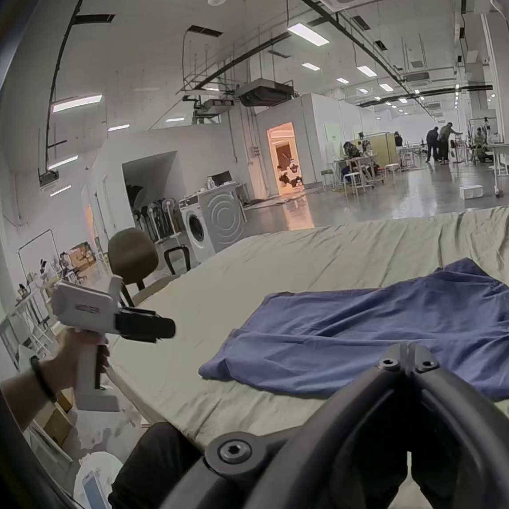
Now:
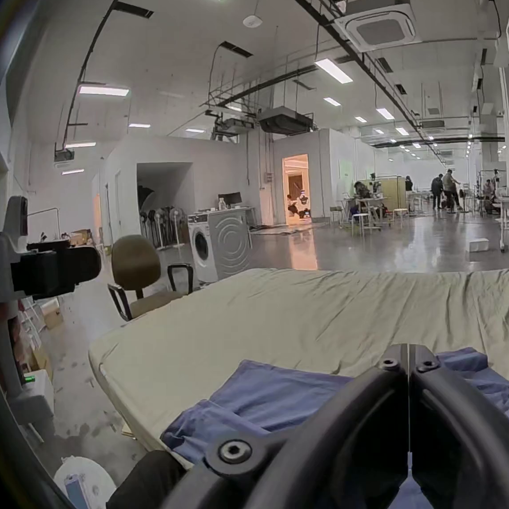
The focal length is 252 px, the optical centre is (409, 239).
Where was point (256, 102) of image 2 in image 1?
[233, 78]
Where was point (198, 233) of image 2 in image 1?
[191, 216]
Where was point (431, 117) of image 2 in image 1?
[415, 70]
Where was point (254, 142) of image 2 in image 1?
[236, 119]
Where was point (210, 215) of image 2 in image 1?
[200, 196]
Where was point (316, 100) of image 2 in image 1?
[294, 67]
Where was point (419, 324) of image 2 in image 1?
[411, 263]
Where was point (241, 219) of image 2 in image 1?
[232, 195]
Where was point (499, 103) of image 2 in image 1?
[484, 51]
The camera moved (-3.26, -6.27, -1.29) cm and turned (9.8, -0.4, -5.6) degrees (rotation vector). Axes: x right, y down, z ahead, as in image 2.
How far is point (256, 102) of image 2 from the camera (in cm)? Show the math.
Same point in image 1: (233, 78)
Lens distortion: too large to triangulate
Depth by eye ≈ 626.1 cm
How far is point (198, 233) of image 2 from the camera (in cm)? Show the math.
Same point in image 1: (191, 216)
Lens distortion: too large to triangulate
Depth by eye ≈ 226.0 cm
